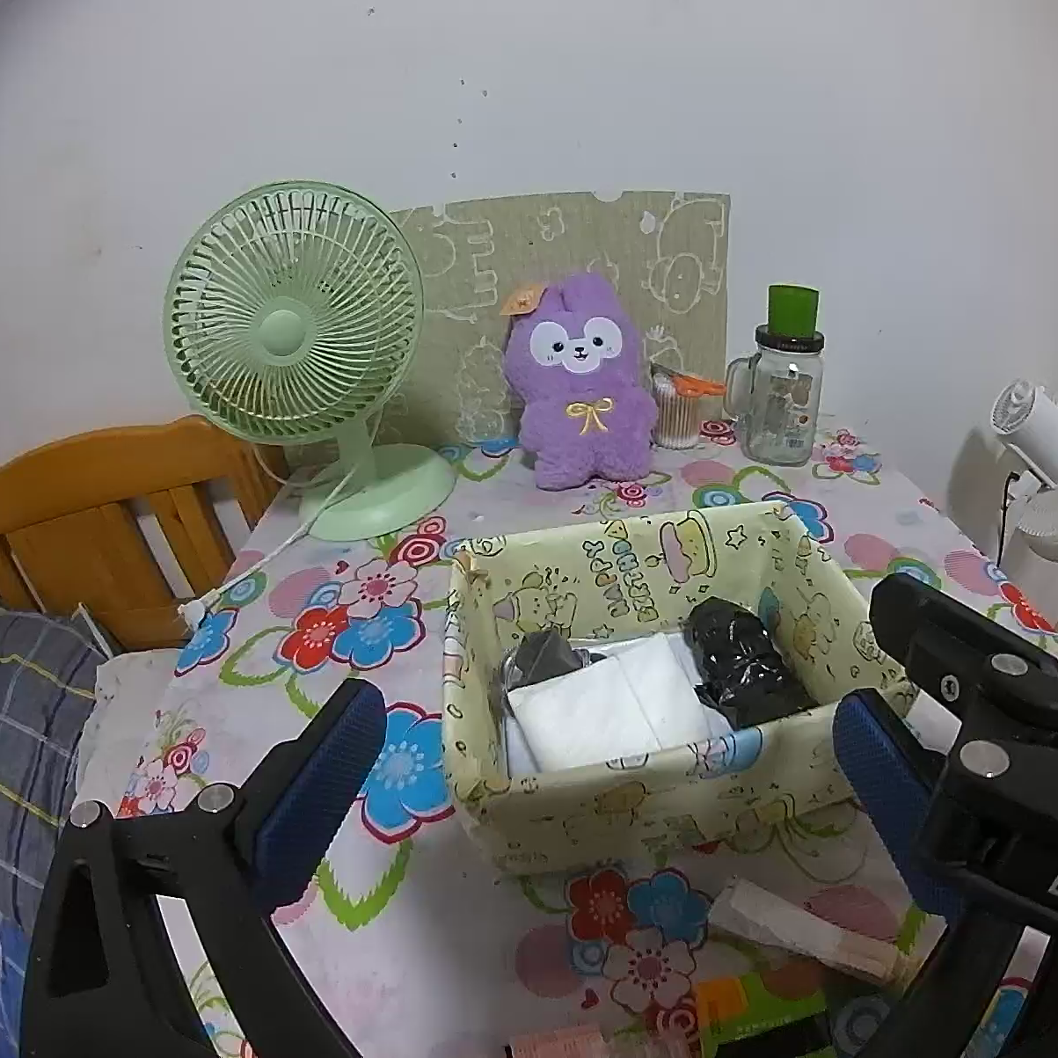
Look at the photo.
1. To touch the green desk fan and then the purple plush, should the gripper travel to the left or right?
right
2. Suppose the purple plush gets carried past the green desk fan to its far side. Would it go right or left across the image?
left
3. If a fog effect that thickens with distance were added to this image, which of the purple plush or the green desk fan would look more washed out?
the purple plush
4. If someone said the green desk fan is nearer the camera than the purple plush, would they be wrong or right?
right
